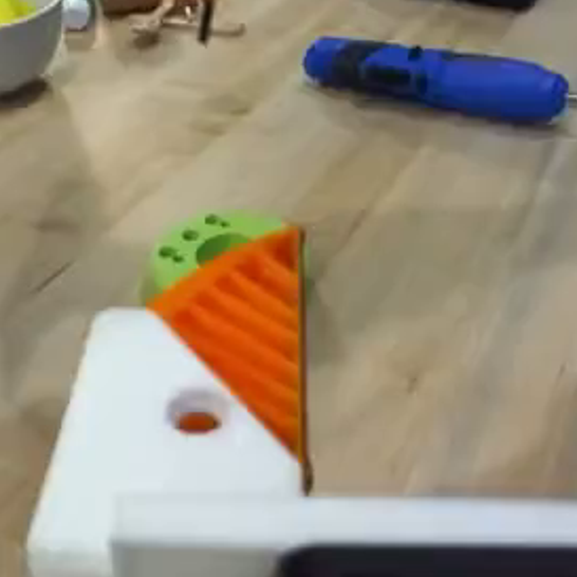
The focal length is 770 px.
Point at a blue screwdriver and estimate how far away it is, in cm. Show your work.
Location: (506, 89)
Edges: (446, 108), (454, 54)
Size in pixels = sqrt((454 - 446)**2 + (108 - 54)**2) = 55 px
Real size ~ 4.1 cm
Distance = focal length * real size / size in pixels = 770 * 4.1 / 55 = 57.4 cm
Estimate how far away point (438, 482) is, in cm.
33.2
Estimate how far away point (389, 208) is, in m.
0.498
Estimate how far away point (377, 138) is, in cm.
56.8
